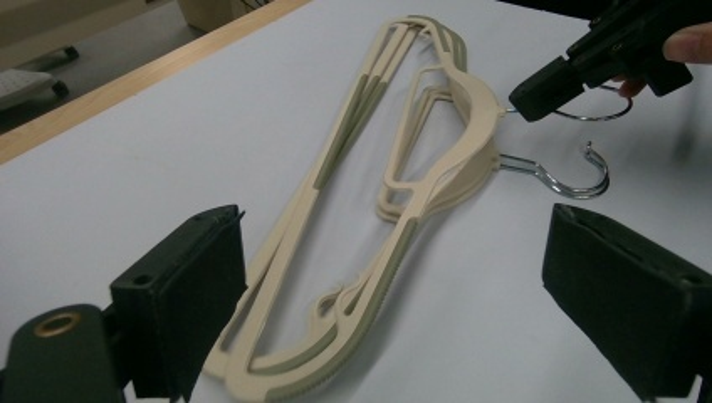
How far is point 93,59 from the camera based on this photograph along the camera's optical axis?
1727mm

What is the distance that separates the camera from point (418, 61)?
15.17 inches

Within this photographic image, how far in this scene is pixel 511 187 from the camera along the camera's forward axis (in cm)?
26.6

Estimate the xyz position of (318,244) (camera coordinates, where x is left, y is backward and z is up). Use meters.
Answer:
(0.026, -0.247, -0.029)

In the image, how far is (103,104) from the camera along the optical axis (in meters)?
0.41

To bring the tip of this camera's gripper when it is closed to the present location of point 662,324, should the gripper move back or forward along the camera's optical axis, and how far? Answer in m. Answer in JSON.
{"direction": "back", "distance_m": 0.050}

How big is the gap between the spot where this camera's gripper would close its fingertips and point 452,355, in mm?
119

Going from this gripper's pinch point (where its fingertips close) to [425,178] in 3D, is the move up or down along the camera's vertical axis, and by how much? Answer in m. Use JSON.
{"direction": "up", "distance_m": 0.024}

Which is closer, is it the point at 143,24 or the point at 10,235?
the point at 10,235

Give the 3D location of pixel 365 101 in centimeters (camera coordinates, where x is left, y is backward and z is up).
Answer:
(-0.8, -33.3, 9.2)

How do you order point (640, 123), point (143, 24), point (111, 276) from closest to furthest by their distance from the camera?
point (111, 276)
point (640, 123)
point (143, 24)

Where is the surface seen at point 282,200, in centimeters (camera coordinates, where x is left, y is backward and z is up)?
(5.6, -27.5, 0.1)

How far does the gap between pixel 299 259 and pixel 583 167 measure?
22.0 centimetres

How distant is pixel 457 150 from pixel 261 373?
7.61 inches

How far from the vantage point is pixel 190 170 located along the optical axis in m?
0.30

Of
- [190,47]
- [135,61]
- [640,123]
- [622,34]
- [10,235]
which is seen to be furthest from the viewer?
[135,61]

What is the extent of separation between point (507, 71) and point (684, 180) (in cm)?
17.5

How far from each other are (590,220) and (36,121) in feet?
1.74

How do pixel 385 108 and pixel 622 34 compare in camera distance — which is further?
pixel 385 108

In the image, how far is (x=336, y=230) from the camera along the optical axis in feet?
0.83

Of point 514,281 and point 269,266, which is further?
point 269,266

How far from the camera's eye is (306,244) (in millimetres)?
248

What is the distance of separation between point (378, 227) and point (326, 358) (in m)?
0.09

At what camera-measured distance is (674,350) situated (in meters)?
0.06

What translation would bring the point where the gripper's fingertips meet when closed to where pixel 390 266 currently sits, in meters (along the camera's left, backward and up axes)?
(-0.011, -0.114, -0.033)

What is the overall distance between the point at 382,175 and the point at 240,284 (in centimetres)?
20.1

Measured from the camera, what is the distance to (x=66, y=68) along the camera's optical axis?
5.545 feet
